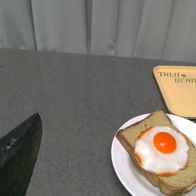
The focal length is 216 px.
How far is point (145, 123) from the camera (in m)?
0.36
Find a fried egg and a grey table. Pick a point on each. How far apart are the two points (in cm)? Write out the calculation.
Fried egg: pixel (162, 149), depth ≈ 33.7 cm
Grey table: pixel (46, 89), depth ≈ 55.9 cm
Offset across the image ≈ 26.1 cm
Depth offset = 55.9 − 33.7 = 22.2 cm
Distance = √(offset across the image² + depth offset²) = √(26.1² + 22.2²) = 34.3 cm
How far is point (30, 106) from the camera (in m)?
0.50
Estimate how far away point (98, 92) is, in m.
0.56
